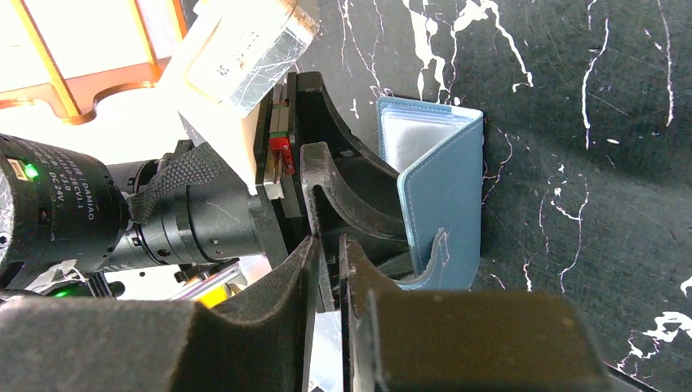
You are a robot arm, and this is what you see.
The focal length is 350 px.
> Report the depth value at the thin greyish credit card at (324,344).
59.3cm.
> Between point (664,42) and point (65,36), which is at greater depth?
Point (65,36).
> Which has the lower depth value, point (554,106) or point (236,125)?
Point (236,125).
